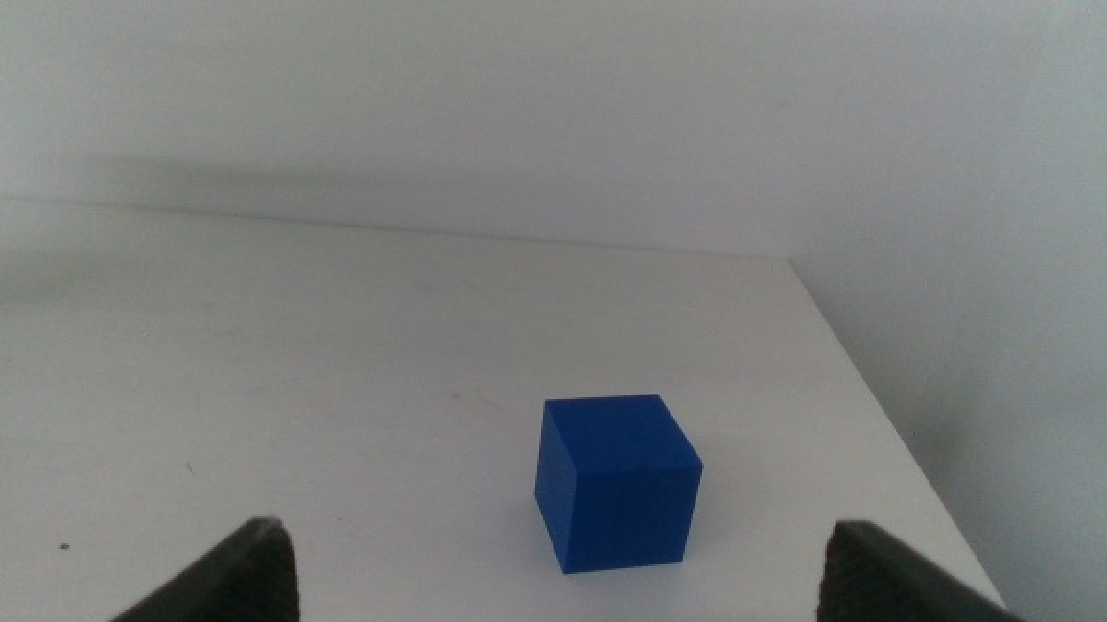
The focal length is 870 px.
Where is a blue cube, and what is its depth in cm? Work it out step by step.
Pixel: (618, 482)
Edges: (615, 396), (624, 566)
Size in pixels = sqrt((624 - 615)^2 + (566 - 396)^2) = 170 px
Actual size: about 6.9 cm
Distance from the camera = focal length * actual size / size in pixels = 870 * 6.9 / 170 = 35.3 cm
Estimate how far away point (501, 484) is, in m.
0.392
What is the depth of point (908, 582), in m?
0.097
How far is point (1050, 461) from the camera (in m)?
0.531
